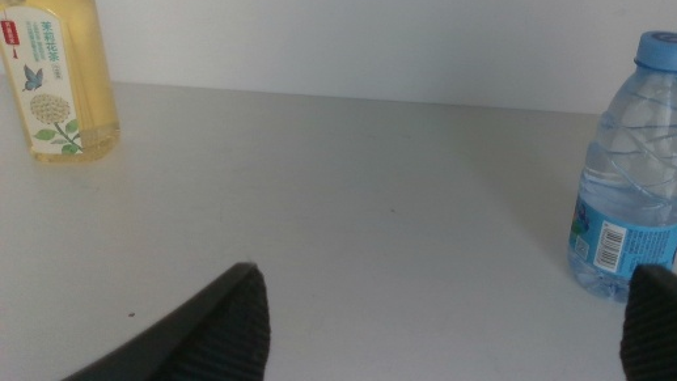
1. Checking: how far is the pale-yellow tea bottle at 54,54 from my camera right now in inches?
Depth: 17.3 in.
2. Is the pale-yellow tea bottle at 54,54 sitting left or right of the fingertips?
Left, no doubt.
